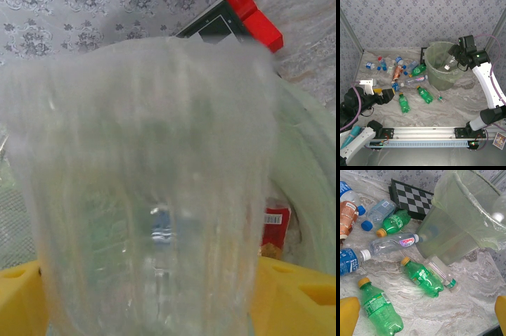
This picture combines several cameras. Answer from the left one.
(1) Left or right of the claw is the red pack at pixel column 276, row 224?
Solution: right
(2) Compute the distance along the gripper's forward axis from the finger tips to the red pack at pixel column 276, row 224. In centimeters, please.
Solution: 19.3
